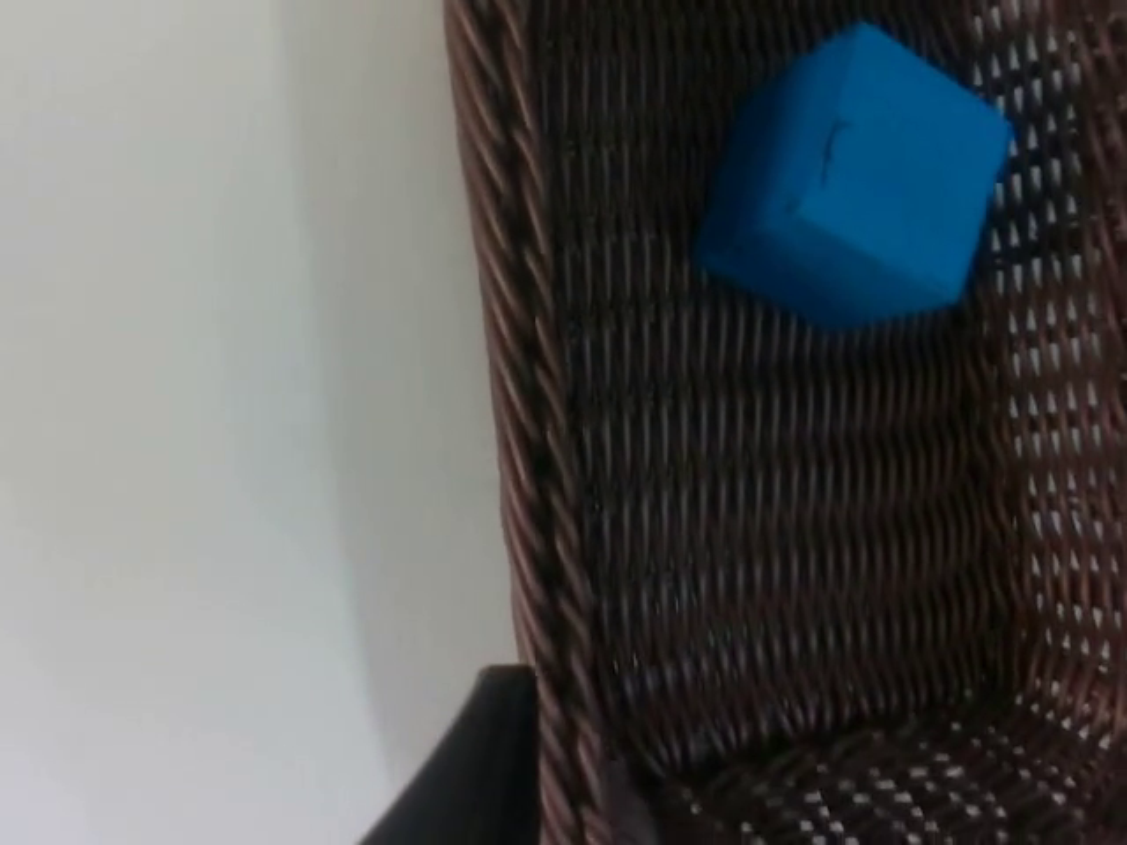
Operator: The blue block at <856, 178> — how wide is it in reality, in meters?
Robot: I'd estimate 0.072 meters.
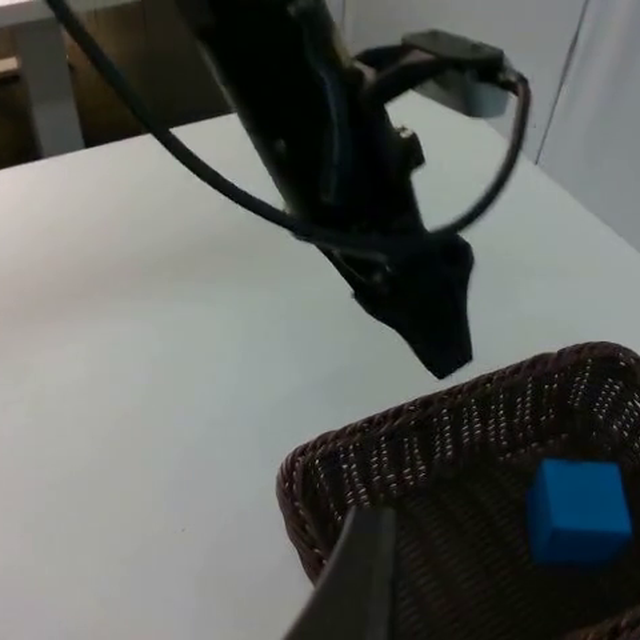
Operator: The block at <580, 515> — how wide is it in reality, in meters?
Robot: I'd estimate 0.066 meters.
